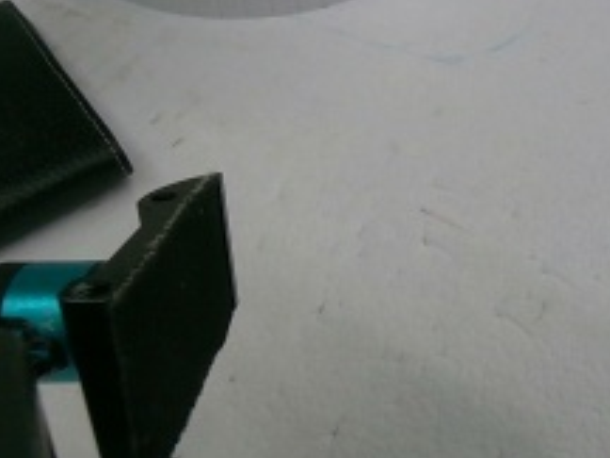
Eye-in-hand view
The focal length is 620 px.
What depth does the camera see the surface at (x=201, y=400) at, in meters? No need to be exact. About 0.15 meters
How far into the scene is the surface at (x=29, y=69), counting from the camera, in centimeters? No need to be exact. About 21 centimeters
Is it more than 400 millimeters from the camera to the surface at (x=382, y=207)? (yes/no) No
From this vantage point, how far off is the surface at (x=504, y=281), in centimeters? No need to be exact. About 16 centimeters
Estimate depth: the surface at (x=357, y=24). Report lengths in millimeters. About 237 millimeters
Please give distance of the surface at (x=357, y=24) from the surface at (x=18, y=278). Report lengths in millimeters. About 181 millimeters
